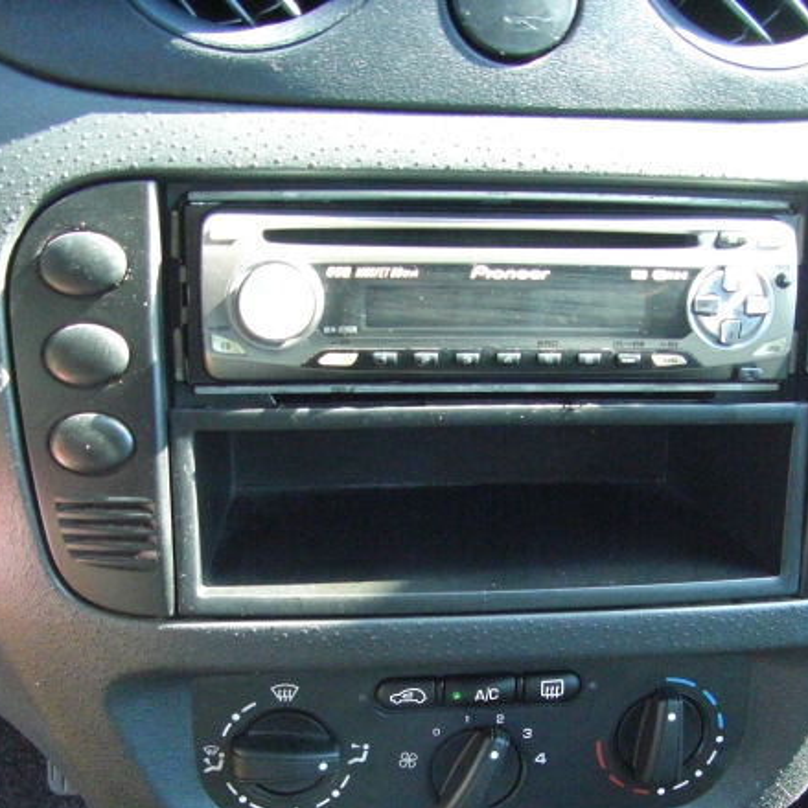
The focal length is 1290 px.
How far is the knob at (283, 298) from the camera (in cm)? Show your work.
Edges: (233, 304), (323, 304)
Actual size ≈ 2.4 cm
Apparent size = 323 - 233 = 90 px
Distance from the camera = focal length × actual size / apparent size = 1290 × 2.4 / 90 = 34.4 cm
